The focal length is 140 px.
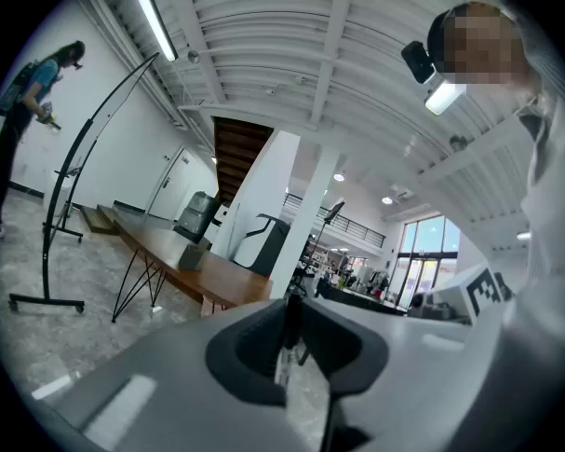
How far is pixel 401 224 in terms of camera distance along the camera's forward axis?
21.252 ft

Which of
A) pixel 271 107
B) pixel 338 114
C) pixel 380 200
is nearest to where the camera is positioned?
pixel 338 114

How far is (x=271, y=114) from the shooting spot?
5.703 feet

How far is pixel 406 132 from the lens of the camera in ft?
4.059

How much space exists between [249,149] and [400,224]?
843.4cm

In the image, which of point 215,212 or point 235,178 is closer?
point 215,212

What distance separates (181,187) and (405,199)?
9.197m

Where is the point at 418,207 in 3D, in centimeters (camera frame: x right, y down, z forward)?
(613.5, -88.6, 479.3)

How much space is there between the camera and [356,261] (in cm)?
743.4

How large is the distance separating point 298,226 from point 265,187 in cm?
133.2

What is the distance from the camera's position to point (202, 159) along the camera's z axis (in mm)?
3977

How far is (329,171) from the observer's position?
158.7 centimetres

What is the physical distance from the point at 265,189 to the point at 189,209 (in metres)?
1.639

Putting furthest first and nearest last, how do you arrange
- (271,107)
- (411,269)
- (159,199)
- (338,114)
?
(411,269) > (159,199) > (271,107) > (338,114)

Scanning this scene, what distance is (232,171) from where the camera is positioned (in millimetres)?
3053

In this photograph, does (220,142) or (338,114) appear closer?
(338,114)

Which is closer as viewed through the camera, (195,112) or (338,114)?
(338,114)

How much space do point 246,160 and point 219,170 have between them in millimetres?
758

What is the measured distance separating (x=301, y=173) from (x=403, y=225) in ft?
20.916

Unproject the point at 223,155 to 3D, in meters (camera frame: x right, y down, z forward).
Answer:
(-1.341, -1.614, 2.902)

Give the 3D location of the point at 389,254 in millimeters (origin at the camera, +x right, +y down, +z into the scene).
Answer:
(5798, 1554, 6384)

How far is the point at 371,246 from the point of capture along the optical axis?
6633 millimetres

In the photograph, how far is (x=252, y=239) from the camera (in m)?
1.938
